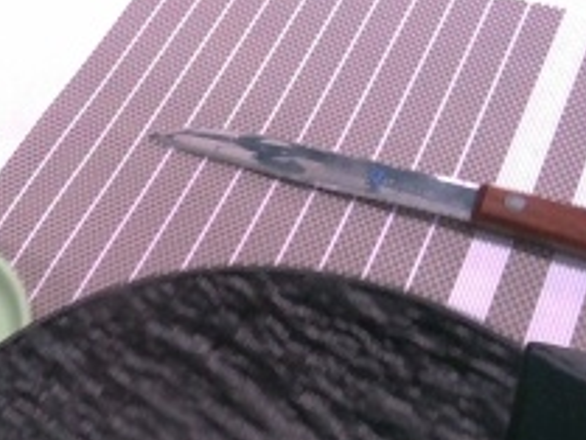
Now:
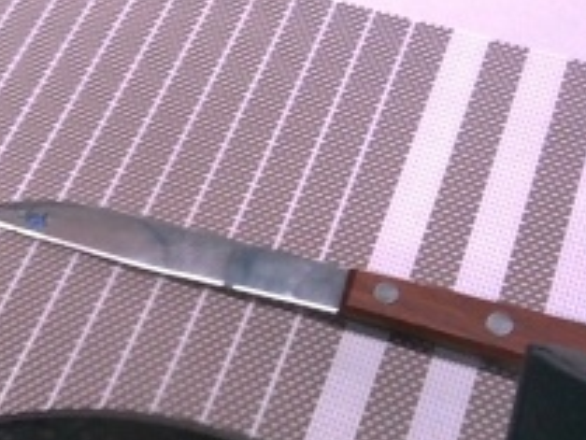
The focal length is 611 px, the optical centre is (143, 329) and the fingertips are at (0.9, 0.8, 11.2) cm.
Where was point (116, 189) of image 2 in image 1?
[273, 122]
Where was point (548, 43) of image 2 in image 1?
out of view
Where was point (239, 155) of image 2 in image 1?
[378, 101]
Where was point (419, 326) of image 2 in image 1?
[543, 231]
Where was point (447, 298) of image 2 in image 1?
[567, 209]
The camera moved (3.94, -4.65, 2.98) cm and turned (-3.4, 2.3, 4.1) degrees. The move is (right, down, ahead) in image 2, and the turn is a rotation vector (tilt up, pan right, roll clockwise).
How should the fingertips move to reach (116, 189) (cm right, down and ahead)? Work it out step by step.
Same point in image 1: (273, 122)
Lens distortion: small
Corrected for the turn = (273, 122) rotated by (3.4, -2.3, -4.1) degrees = (234, 74)
Disparity in x = 234 - 116 = 118 px
Pixels from centre = 234 - 143 = 91 px
Depth = (focal length × move right - pixels from centre × move ahead) / disparity = (611 × 3.94 - 91 × 2.98) / 118 = (2407.34 - 271.18) / 118 = 2136.16 / 118 = 18.1 cm
Right of the camera = (x - centre x) × depth / focal length = (116 - 143) × 18.1 / 611 = -0.8 cm
Down from the camera = (y - centre y) × depth / focal length = (189 - 329) × 18.1 / 611 = -4.1 cm
Offset = (right, down, depth) - fingertips = (-0.8, -4.1, 18.1) - (0.9, 0.8, 11.2) = (-1.7, -4.9, 6.9) cm
Between the fingers? no
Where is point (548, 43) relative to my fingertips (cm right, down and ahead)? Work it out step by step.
Same point in image 1: out of view, so can't triangulate
Depth by eye ≈ 18.3 cm
Right of the camera ≈ 12.3 cm
Down from the camera ≈ -8.7 cm
Offset = (right, down, depth) - fingertips = (12.3, -8.7, 18.3) - (0.9, 0.8, 11.2) = (11.4, -9.5, 7.1) cm
Between the fingers? no
